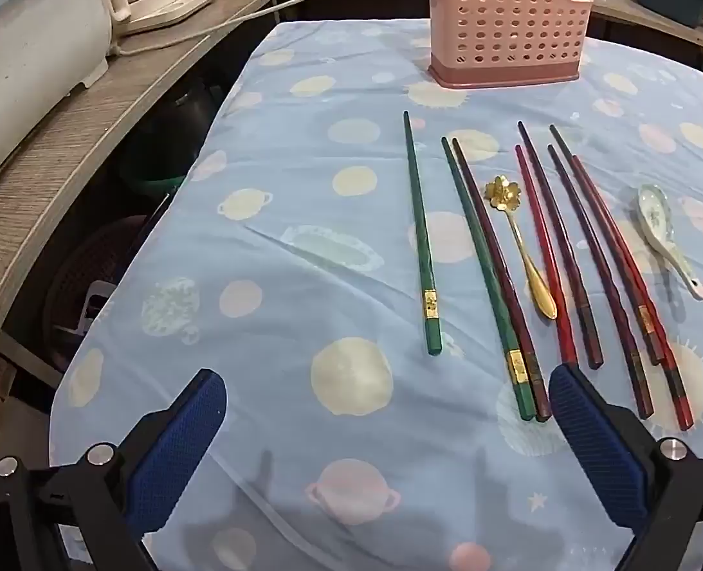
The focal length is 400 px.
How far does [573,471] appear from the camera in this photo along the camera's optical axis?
167 millimetres

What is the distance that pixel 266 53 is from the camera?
47.6 centimetres

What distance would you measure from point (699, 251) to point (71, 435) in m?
0.494

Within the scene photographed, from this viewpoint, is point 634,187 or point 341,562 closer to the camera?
point 341,562

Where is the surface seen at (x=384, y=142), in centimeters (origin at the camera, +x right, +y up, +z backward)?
(2.8, 12.4, -32.7)

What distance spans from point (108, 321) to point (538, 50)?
0.486 metres

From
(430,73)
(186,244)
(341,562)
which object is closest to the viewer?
(341,562)

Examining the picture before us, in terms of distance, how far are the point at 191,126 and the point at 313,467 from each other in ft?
1.991

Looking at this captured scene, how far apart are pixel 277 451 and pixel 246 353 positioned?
6.3 centimetres

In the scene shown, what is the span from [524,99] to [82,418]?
48.8cm

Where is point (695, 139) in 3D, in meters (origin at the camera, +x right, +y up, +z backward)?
(0.385, 0.156, -0.295)

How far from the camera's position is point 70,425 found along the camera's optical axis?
0.719 ft

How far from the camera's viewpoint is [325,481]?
0.605 feet

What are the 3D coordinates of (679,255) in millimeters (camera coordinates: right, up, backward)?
(232, 16, -210)

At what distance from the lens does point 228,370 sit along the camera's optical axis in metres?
0.225

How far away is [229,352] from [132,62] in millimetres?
420

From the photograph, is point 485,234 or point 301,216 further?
point 301,216

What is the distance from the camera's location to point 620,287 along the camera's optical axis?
0.724 ft

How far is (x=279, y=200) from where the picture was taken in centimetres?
30.0

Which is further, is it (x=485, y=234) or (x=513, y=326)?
(x=485, y=234)

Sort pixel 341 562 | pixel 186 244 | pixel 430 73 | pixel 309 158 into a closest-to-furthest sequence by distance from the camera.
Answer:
pixel 341 562
pixel 186 244
pixel 309 158
pixel 430 73

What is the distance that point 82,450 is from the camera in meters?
0.204

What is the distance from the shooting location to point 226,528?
0.566ft
